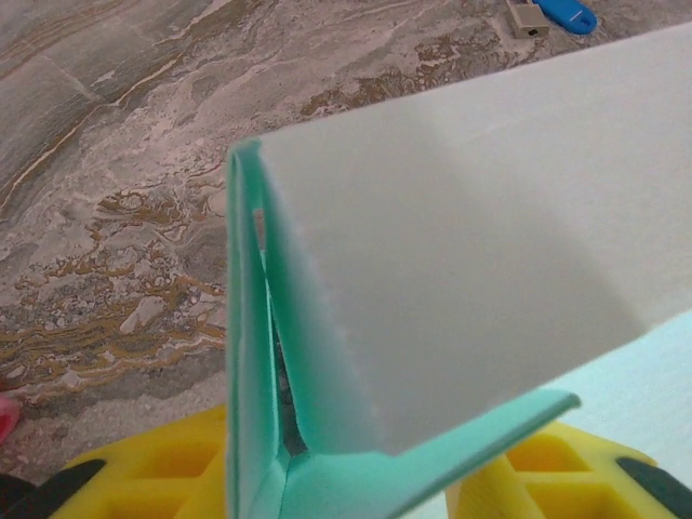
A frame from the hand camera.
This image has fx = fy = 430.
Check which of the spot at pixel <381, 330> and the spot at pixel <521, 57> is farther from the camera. spot at pixel <521, 57>
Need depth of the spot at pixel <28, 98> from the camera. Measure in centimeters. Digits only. 17.9
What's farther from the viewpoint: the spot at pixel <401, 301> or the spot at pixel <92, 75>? spot at pixel <92, 75>
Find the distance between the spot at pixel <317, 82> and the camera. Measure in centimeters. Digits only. 19.8
